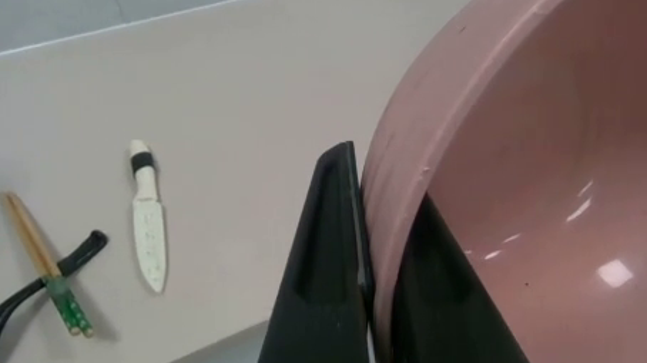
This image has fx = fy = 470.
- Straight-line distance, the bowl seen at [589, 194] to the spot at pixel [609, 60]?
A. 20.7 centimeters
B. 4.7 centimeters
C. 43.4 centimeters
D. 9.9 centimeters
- B.
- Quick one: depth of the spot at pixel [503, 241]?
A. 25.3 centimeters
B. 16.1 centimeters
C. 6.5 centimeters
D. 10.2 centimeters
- B.
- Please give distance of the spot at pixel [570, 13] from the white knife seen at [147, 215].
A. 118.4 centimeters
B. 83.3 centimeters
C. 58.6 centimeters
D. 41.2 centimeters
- D.
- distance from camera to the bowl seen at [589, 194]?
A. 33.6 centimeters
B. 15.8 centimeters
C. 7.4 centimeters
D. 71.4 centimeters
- B.
